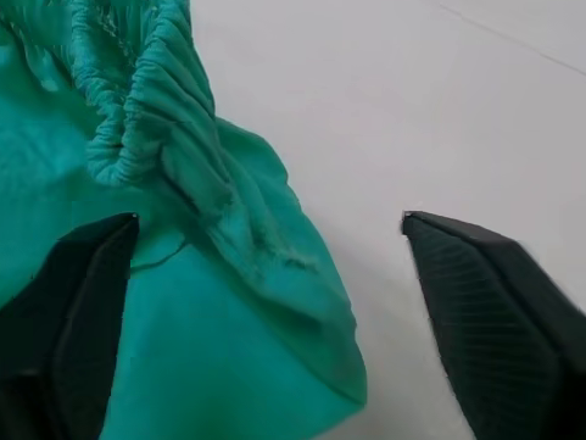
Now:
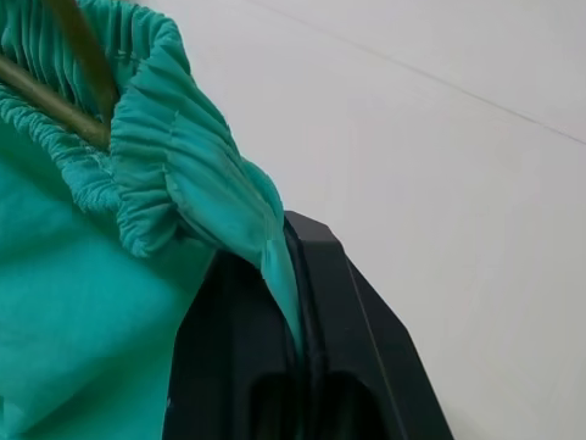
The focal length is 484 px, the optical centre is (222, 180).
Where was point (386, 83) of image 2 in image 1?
[428, 25]
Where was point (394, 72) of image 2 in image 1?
[435, 14]
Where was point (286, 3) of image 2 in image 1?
out of view
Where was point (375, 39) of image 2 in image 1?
out of view
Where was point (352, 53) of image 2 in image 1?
out of view
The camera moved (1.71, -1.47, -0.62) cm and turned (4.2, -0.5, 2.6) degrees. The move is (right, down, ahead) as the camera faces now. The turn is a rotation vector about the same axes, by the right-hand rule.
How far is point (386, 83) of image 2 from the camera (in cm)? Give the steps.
Match in image 1: (428, 25)
Lens distortion: small
With the camera's turn undone = (428, 25) rotated by (-4.2, 0.5, -2.6) degrees = (422, 54)
Shift in x = 422 - 386 = 36 px
Pixels from centre = 422 - 222 = 200 px
Depth = (focal length * move right - pixels from centre * move ahead) / shift = (484 * 1.71 - 200 * (-0.62)) / 36 = (827.64 - (-124)) / 36 = 951.64 / 36 = 26.4 cm
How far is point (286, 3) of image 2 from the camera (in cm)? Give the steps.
Match in image 1: out of view, so can't triangulate
Estimated depth ~ 31.2 cm
